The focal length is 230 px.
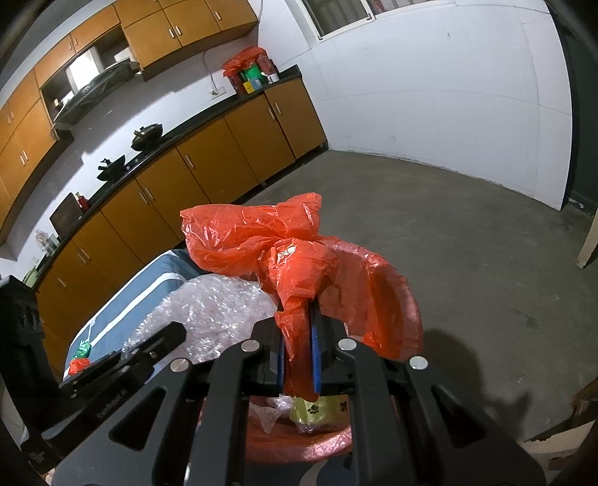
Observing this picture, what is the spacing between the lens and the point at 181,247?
5.556ft

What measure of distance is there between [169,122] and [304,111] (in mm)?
1249

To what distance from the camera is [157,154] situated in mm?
1330

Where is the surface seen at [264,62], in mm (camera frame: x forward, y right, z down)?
(1634, -319, -1663)

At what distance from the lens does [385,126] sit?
1306 mm

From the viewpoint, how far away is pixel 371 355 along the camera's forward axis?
6.9cm

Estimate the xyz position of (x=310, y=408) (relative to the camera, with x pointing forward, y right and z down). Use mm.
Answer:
(234, 15, 207)

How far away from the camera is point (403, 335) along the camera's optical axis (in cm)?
17.3

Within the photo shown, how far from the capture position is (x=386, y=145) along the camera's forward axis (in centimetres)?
141.9

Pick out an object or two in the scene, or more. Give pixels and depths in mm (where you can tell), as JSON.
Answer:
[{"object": "orange bag", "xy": [254, 236], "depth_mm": 127}, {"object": "bubble wrap", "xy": [209, 307]}, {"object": "yellow wrapper", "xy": [318, 409]}]

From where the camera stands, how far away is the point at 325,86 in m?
1.460

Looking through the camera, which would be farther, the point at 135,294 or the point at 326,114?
the point at 326,114

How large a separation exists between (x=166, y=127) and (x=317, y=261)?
225.7cm

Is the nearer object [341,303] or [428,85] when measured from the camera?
[341,303]

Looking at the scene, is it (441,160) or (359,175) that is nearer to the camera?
(441,160)

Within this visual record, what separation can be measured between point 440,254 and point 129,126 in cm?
245.9

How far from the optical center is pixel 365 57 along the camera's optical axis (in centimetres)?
101.1

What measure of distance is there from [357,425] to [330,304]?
0.331 m
